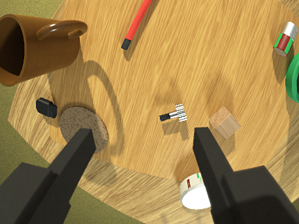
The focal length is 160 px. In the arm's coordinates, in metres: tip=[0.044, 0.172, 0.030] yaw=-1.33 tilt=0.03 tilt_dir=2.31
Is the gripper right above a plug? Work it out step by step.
Plug: at (46, 107)
Where the gripper would land: (152, 86)
Offset right in the image: about -0.174 m
Offset up in the image: about -0.026 m
Image right, in the arm's axes = (cos(yaw), sin(yaw)) = (cos(-1.33), sin(-1.33)) = (0.238, -0.971)
Image up, in the arm's axes = (-sin(yaw), cos(yaw)) = (0.971, 0.238)
Move = offset right * image right + offset up * image up = -0.174 * (0.238, -0.971) + (-0.026) * (0.971, 0.238) = (-0.067, 0.163) m
Target = tip + move = (0.044, 0.172) + (-0.067, 0.163) = (-0.023, 0.335) m
Distance to move = sqrt((-0.067)^2 + 0.163^2) = 0.176 m
Lined up (within 0.02 m)? 0.176 >= 0.02, so no
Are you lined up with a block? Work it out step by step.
Block: at (224, 123)
Where the gripper would land: (152, 86)
Offset right in the image: about 0.097 m
Offset up in the image: about -0.042 m
Image right, in the arm's axes = (cos(yaw), sin(yaw)) = (cos(-1.33), sin(-1.33)) = (0.238, -0.971)
Image up, in the arm's axes = (-sin(yaw), cos(yaw)) = (0.971, 0.238)
Move = offset right * image right + offset up * image up = 0.097 * (0.238, -0.971) + (-0.042) * (0.971, 0.238) = (-0.018, -0.104) m
Target = tip + move = (0.044, 0.172) + (-0.018, -0.104) = (0.026, 0.068) m
Distance to move = sqrt((-0.018)^2 + (-0.104)^2) = 0.106 m
Lined up (within 0.02 m)? 0.106 >= 0.02, so no
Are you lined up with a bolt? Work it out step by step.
Bolt: at (175, 114)
Where the gripper would land: (152, 86)
Offset right in the image: about 0.030 m
Offset up in the image: about -0.033 m
Image right, in the arm's axes = (cos(yaw), sin(yaw)) = (cos(-1.33), sin(-1.33)) = (0.238, -0.971)
Image up, in the arm's axes = (-sin(yaw), cos(yaw)) = (0.971, 0.238)
Move = offset right * image right + offset up * image up = 0.030 * (0.238, -0.971) + (-0.033) * (0.971, 0.238) = (-0.025, -0.037) m
Target = tip + move = (0.044, 0.172) + (-0.025, -0.037) = (0.019, 0.135) m
Distance to move = sqrt((-0.025)^2 + (-0.037)^2) = 0.045 m
Lined up (within 0.02 m)? 0.045 >= 0.02, so no
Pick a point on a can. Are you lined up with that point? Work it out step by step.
Can: at (194, 193)
Where the gripper would land: (152, 86)
Offset right in the image: about 0.068 m
Offset up in the image: about -0.179 m
Image right, in the arm's axes = (cos(yaw), sin(yaw)) = (cos(-1.33), sin(-1.33)) = (0.238, -0.971)
Image up, in the arm's axes = (-sin(yaw), cos(yaw)) = (0.971, 0.238)
Move = offset right * image right + offset up * image up = 0.068 * (0.238, -0.971) + (-0.179) * (0.971, 0.238) = (-0.158, -0.109) m
Target = tip + move = (0.044, 0.172) + (-0.158, -0.109) = (-0.114, 0.063) m
Distance to move = sqrt((-0.158)^2 + (-0.109)^2) = 0.192 m
Lined up (within 0.02 m)? 0.192 >= 0.02, so no
